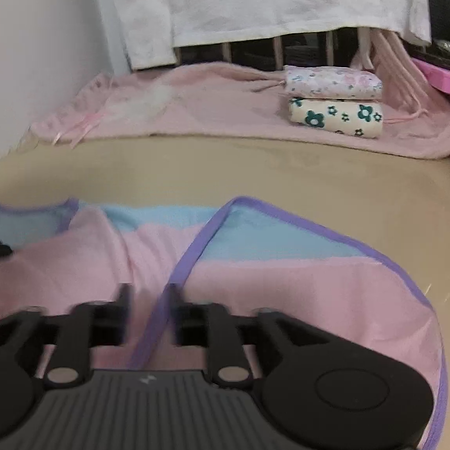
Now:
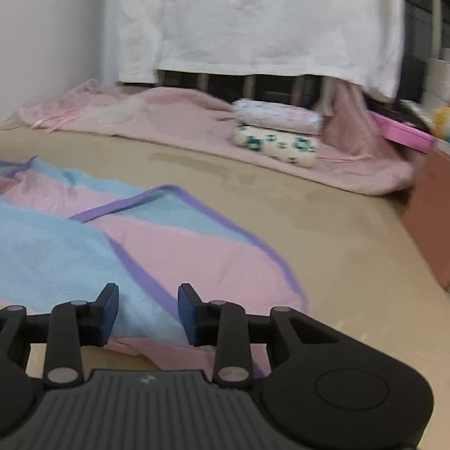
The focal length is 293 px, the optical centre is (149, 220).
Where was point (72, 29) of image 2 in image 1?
[66, 25]
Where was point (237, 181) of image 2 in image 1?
[315, 173]
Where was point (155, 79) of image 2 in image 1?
[173, 59]
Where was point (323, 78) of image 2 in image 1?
[358, 29]
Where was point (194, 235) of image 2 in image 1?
[307, 273]
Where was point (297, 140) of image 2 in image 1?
[360, 108]
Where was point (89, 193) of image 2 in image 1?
[157, 234]
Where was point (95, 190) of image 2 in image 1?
[163, 229]
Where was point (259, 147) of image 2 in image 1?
[320, 123]
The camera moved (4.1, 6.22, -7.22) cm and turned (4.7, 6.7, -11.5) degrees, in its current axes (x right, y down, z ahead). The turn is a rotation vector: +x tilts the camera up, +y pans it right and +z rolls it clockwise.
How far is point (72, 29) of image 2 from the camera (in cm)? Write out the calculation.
Match in image 1: (66, 25)
Lens distortion: too large to triangulate
Depth ~ 75.9 cm
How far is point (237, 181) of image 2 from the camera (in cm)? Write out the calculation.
Match in image 1: (315, 173)
Lens distortion: too large to triangulate
Depth ~ 40.3 cm
